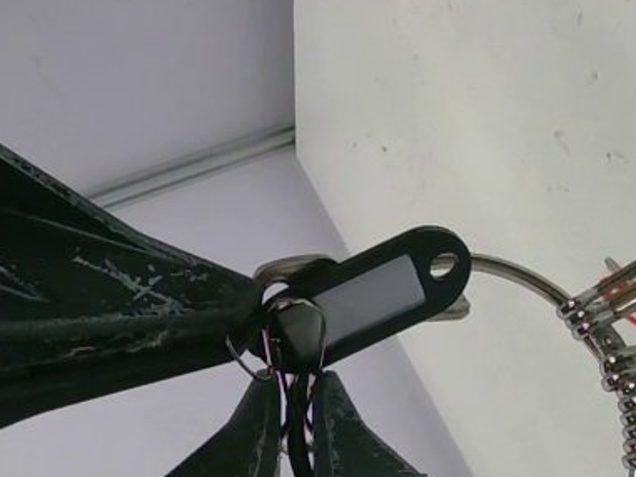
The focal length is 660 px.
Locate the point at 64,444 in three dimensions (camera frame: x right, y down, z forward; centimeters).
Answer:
(-31.1, 25.2, 77.2)

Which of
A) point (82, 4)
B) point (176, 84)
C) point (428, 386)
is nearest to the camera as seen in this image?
point (82, 4)

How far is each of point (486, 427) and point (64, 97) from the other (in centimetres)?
60.4

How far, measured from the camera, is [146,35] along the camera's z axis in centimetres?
76.4

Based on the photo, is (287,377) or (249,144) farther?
(249,144)

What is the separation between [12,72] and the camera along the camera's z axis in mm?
727

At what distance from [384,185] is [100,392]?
0.582m

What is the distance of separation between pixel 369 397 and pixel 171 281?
2.320 feet

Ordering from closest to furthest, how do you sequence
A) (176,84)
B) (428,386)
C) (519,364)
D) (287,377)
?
(287,377)
(519,364)
(428,386)
(176,84)

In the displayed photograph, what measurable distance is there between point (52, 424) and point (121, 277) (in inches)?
29.84

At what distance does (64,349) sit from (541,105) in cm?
35.6

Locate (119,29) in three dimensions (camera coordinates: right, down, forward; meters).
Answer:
(-0.220, -0.230, 0.741)

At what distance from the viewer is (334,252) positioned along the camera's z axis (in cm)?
90.4

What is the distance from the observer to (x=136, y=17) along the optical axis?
739 millimetres

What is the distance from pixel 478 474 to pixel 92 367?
2.258ft

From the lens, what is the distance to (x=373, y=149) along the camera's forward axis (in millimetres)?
676

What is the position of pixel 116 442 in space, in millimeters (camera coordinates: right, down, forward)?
(-247, 250, 773)

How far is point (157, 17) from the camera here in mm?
751

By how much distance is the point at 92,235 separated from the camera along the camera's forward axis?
13.0 cm

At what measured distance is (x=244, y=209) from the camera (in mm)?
943

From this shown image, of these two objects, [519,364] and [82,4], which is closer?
[519,364]

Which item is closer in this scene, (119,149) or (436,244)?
(436,244)

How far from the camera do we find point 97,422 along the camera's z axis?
2.576 ft
